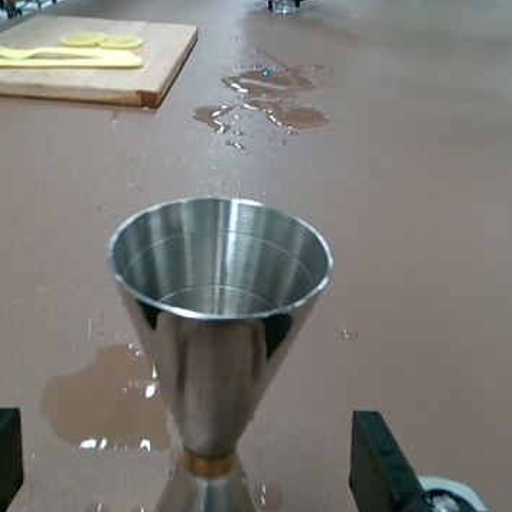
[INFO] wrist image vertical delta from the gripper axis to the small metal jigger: 5 cm up.
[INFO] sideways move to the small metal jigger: 1 cm to the right.
